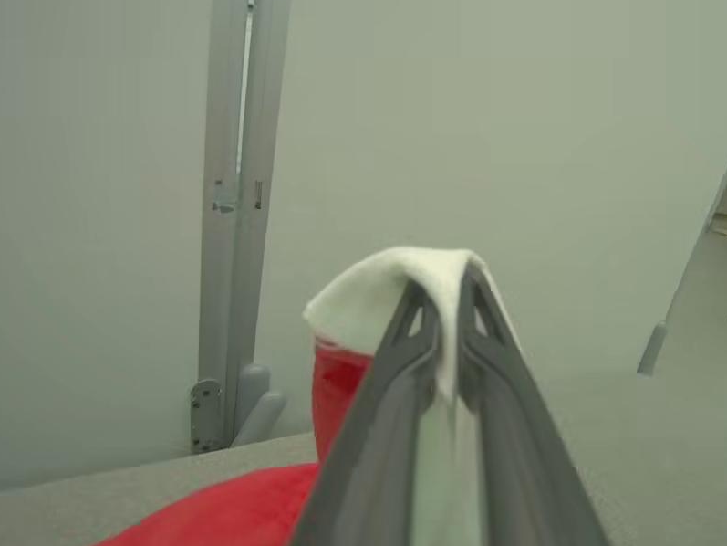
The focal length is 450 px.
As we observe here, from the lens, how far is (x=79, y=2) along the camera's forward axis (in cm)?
35.5

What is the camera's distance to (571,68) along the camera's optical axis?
1.755ft

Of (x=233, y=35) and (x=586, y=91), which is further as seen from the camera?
(x=586, y=91)

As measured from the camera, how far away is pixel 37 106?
379 mm

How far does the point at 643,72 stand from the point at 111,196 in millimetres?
673

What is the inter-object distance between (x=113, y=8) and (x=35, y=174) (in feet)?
0.494

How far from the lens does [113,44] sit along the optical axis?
37.7 cm

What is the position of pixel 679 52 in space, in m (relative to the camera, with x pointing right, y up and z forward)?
(0.463, 0.326, 0.578)

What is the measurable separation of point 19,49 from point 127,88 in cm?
7.3

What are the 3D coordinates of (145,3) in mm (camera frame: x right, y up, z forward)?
(-173, 215, 371)

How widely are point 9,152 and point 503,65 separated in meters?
0.486

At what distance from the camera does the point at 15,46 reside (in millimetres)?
354

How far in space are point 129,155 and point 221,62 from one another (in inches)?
4.53

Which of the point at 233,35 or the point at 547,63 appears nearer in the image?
the point at 233,35

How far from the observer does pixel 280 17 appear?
1.362 feet

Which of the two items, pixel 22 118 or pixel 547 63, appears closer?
pixel 22 118

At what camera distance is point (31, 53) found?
1.183ft

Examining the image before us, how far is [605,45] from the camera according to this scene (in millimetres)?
537

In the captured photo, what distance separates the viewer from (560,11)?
502mm

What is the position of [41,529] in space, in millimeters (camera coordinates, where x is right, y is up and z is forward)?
(-180, -144, 276)

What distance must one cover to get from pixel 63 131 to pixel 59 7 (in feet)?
0.308
